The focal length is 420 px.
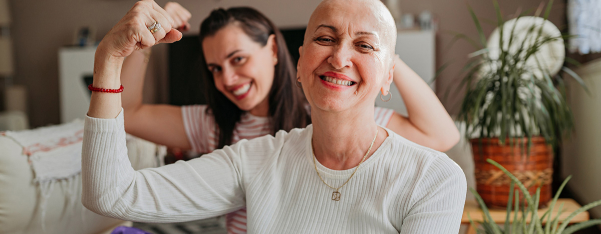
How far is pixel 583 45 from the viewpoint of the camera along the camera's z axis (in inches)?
95.0

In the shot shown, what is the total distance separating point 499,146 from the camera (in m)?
1.58

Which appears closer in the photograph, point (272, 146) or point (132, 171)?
point (132, 171)

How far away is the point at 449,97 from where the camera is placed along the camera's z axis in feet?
11.6

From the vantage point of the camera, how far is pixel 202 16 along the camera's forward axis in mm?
3807

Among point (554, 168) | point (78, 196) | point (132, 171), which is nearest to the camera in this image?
point (132, 171)

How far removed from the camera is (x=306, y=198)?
829mm

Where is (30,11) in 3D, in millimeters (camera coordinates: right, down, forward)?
(-2964, -1159, 4582)

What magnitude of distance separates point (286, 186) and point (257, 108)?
0.51 meters

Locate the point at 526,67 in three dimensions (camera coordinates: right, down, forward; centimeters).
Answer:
(90, -20, 167)

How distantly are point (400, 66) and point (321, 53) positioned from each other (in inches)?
15.5

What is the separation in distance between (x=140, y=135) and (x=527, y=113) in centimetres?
139

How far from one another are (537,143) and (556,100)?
0.17 metres

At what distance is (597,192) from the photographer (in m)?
1.98

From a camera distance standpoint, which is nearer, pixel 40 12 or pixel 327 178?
pixel 327 178

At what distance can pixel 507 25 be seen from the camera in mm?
2254

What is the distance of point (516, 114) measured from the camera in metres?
1.60

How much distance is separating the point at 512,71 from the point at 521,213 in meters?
0.54

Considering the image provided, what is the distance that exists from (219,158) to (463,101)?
1.17 m

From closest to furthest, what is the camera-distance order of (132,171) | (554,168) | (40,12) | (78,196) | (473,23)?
(132,171), (78,196), (554,168), (473,23), (40,12)

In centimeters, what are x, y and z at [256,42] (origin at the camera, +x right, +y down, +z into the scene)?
(-14, -23, 128)

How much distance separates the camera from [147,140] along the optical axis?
1354 mm

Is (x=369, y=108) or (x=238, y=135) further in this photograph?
(x=238, y=135)
